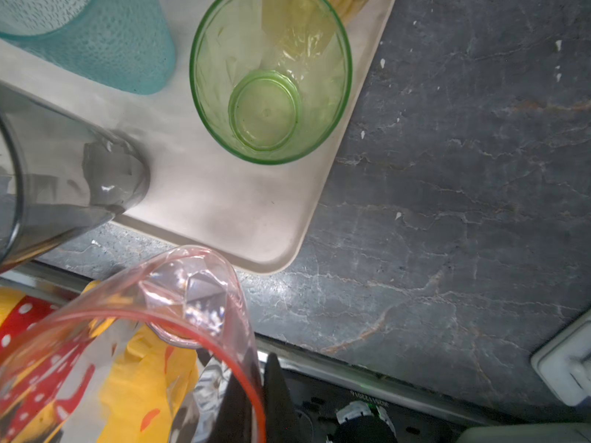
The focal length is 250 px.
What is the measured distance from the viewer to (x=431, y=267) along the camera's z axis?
0.270m

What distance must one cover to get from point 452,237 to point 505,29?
17.2 cm

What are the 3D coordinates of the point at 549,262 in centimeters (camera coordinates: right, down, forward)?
(25.0, 3.9, 28.8)

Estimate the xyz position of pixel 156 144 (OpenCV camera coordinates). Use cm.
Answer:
(-12.4, -6.4, 20.6)

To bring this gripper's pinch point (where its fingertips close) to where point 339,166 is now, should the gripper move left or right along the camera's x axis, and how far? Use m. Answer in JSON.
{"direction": "right", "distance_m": 0.052}

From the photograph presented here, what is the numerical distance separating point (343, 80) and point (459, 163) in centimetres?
17.3

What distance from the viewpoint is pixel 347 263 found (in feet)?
0.839

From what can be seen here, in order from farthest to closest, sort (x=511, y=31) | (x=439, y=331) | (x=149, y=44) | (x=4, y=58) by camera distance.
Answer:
(x=439, y=331) → (x=511, y=31) → (x=4, y=58) → (x=149, y=44)

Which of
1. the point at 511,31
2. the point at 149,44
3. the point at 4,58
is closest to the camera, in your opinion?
the point at 149,44

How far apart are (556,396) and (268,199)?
36.9 centimetres

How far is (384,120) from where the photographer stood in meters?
0.237

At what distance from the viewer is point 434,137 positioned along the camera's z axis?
0.247 metres

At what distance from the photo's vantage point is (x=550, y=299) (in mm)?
296

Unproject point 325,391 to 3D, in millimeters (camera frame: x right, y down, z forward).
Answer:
(29, 165, 264)

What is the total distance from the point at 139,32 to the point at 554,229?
15.15 inches

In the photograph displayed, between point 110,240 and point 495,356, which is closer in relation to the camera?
point 110,240

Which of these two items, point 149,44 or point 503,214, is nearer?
point 149,44

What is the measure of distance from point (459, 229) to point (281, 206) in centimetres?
17.7

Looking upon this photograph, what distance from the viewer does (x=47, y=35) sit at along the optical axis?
8.8 centimetres

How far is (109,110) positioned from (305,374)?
30.4 cm

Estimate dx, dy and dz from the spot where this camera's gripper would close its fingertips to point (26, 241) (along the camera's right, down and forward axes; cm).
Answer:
(-9.5, -4.3, -0.9)

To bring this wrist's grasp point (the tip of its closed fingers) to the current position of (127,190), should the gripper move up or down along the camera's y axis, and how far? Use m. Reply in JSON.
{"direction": "up", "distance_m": 0.072}

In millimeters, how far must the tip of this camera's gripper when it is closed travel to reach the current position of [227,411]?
29

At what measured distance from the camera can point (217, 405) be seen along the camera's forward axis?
123 mm

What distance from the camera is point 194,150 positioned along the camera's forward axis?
0.697ft

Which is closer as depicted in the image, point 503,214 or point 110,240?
point 110,240

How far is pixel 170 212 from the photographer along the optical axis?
0.218 metres
